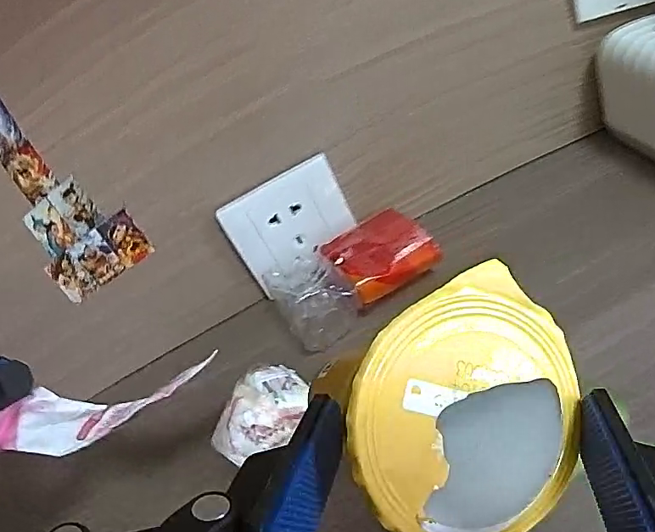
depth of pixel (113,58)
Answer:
29.6 cm.
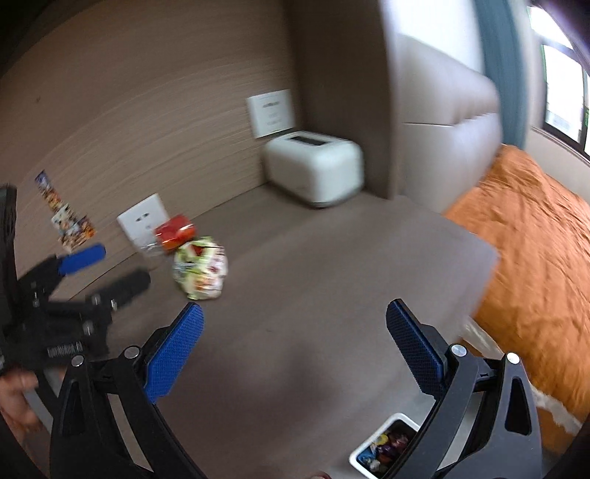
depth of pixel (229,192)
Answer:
43.6 cm.
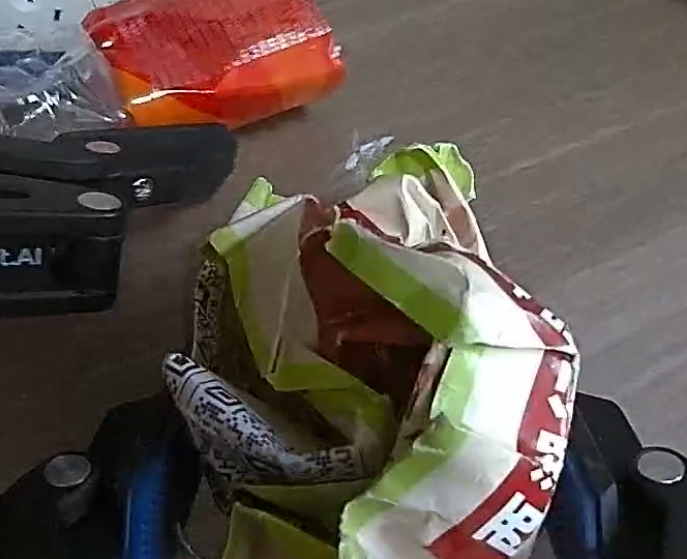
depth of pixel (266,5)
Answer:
16.2 cm.
